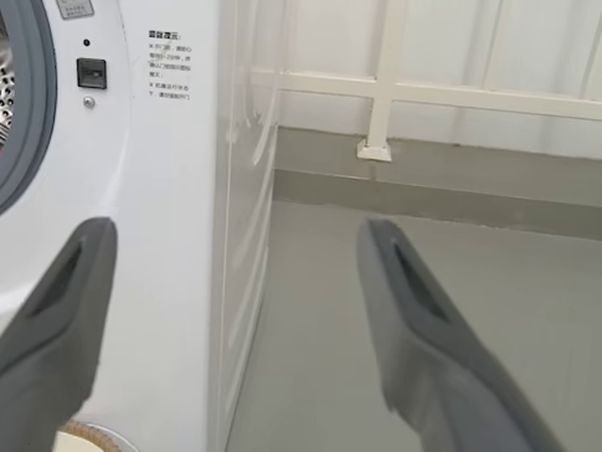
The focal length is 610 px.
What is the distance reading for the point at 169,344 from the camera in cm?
51.1

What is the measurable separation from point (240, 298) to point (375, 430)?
26.8cm

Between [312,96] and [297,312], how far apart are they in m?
0.64

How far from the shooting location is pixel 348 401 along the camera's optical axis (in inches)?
32.52

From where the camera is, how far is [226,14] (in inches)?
15.52

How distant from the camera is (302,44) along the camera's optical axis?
1.39m

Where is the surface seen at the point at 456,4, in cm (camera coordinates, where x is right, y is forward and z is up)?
(33.3, 135.6, 48.5)

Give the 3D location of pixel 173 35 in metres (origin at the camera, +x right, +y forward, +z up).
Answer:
(-0.085, 0.388, 0.126)

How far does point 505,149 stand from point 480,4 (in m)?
0.35

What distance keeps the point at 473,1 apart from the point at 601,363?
2.594 ft

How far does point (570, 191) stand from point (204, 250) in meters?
1.06

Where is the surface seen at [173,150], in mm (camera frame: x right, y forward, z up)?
(-93, 427, 54)

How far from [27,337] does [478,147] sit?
4.964ft

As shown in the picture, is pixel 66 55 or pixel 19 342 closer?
pixel 19 342

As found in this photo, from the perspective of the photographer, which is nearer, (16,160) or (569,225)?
(16,160)

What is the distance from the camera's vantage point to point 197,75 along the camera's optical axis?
400mm

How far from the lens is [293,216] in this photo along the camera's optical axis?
4.211ft

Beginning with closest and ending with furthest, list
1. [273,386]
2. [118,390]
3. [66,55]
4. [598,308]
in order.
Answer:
[66,55], [118,390], [273,386], [598,308]

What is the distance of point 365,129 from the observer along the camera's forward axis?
147.9 cm

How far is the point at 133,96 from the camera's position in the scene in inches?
16.14

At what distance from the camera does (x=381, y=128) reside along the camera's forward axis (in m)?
1.36

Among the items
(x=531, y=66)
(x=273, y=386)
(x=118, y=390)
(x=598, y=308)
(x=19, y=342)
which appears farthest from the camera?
(x=531, y=66)

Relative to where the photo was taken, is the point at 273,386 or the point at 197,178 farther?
the point at 273,386
